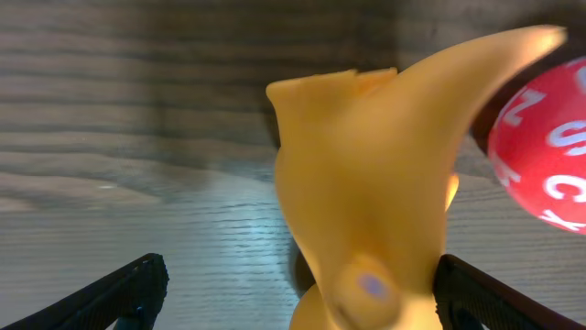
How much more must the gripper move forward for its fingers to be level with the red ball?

21 millimetres

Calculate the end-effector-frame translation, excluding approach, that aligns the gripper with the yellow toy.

22 millimetres to the right; 16 millimetres up

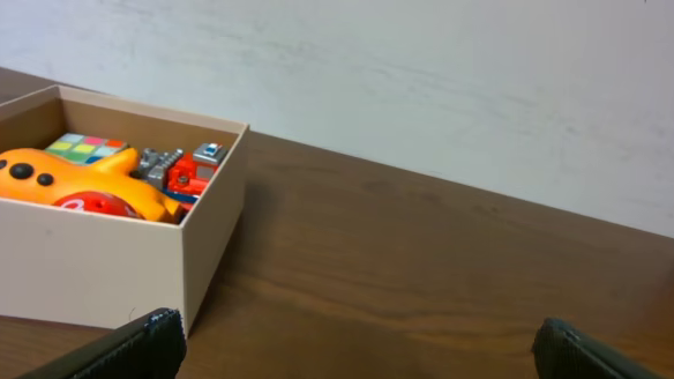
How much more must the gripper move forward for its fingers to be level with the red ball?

158 millimetres

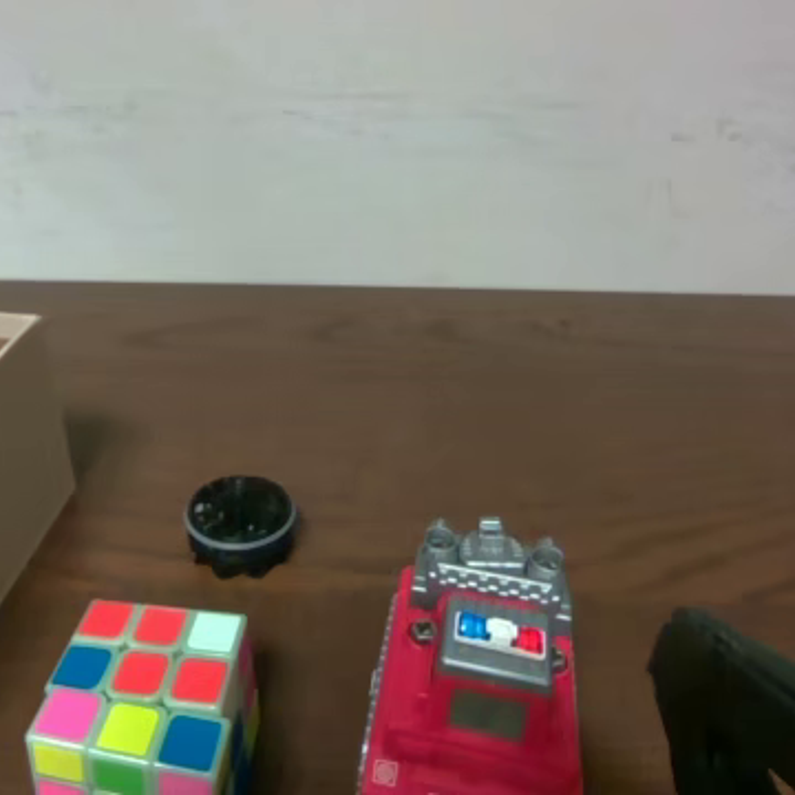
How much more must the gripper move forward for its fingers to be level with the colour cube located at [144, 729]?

73 millimetres

